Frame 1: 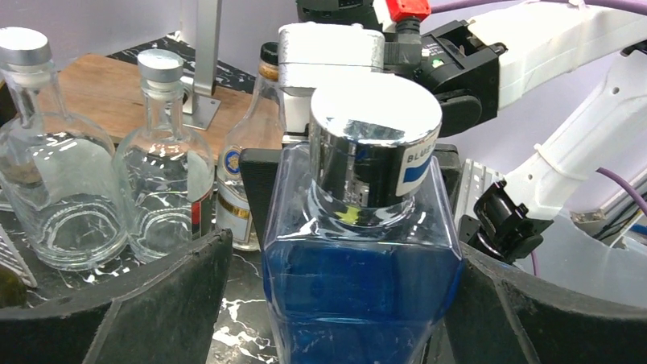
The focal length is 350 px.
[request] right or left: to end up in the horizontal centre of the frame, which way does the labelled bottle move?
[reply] right
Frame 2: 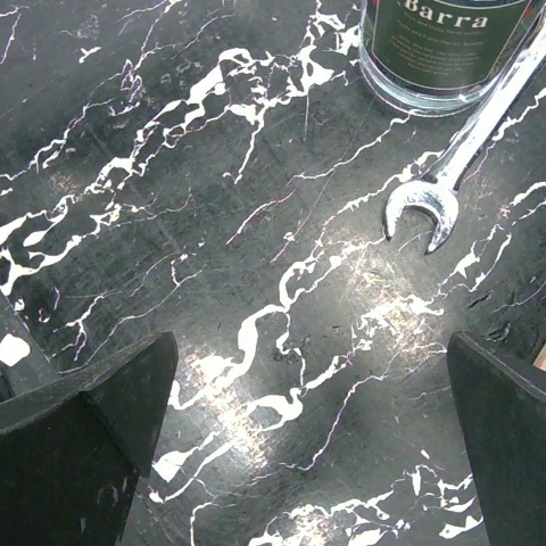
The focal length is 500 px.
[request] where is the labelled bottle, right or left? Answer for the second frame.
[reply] right
